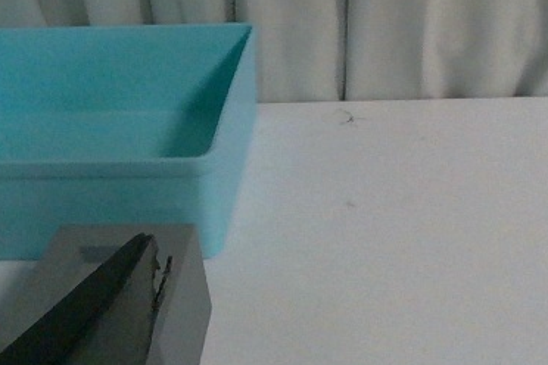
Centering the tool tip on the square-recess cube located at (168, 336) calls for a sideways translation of 9.2 cm left.
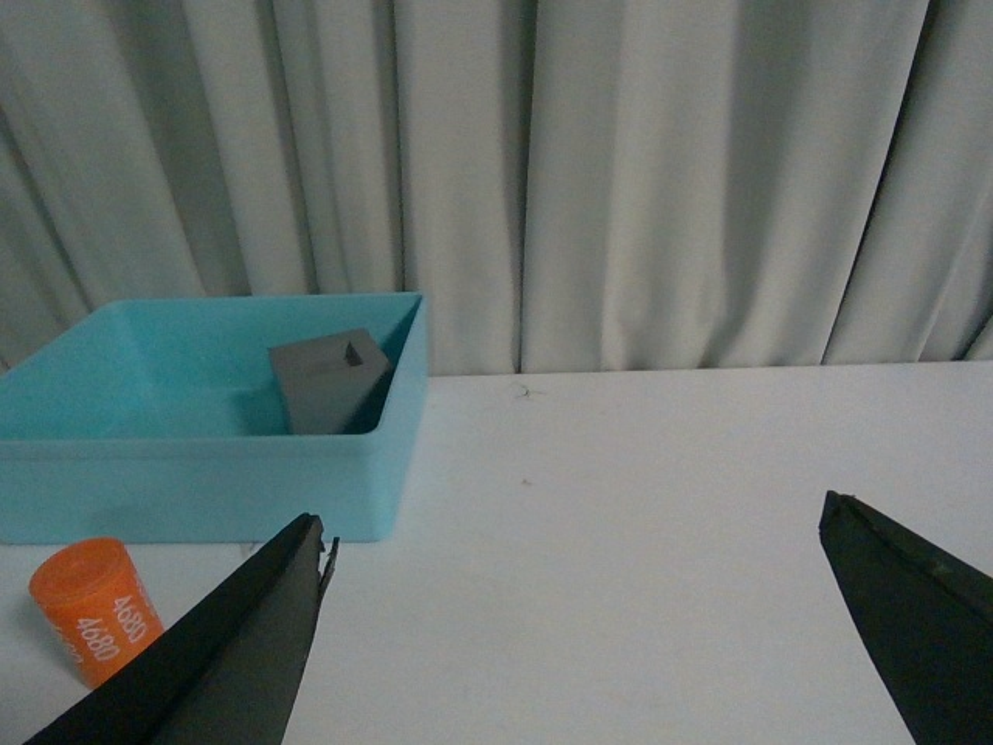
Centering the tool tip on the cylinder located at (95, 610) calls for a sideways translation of 22.1 cm left.
